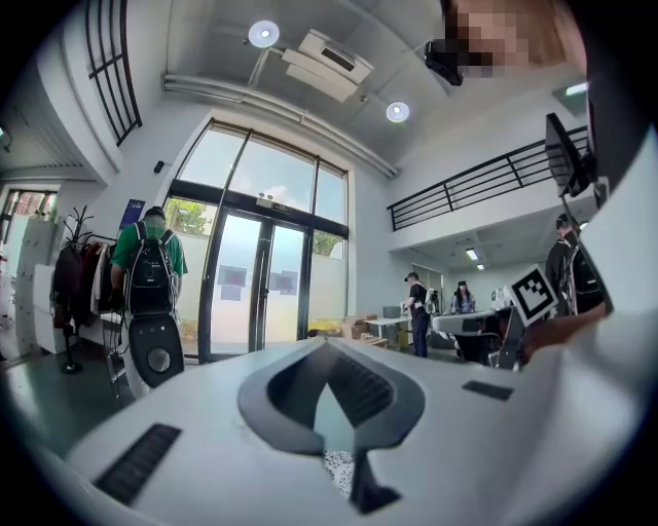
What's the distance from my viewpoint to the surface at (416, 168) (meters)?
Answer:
About 3.200m.
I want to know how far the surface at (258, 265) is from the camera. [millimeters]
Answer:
About 2248mm.
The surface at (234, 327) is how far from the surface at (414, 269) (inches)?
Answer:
About 183.6in.
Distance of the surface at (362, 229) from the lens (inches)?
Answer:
About 124.9in.
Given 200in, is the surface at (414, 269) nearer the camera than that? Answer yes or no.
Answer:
Yes.
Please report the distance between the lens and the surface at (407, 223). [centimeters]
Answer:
About 337.7cm.
